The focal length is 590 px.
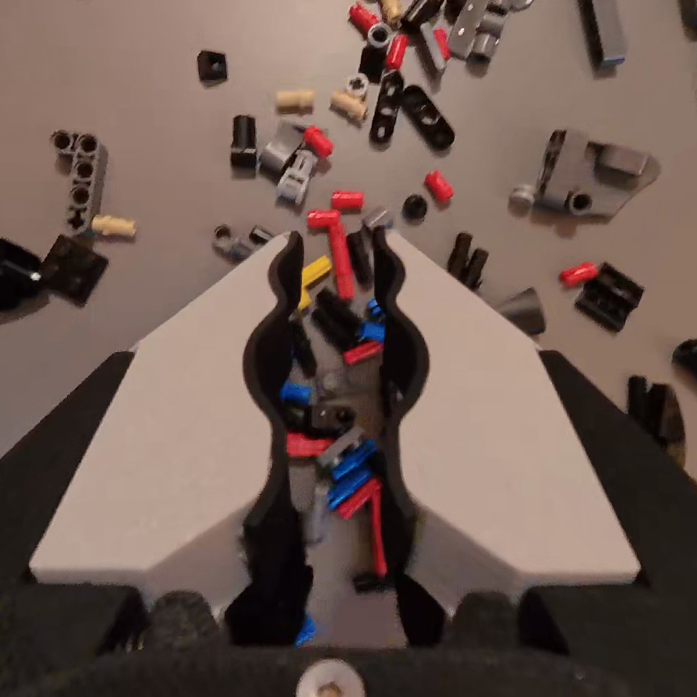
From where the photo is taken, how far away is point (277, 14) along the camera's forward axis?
7.16 inches

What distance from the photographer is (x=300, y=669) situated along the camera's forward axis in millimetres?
54

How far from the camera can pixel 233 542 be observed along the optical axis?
7.0cm

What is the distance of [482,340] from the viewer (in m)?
0.097

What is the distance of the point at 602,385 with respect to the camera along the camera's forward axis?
19.3 cm

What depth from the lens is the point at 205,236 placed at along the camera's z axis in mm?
182

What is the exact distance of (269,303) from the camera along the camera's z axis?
103 mm

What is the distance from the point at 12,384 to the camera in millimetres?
179

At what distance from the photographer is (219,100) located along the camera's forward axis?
7.14 inches
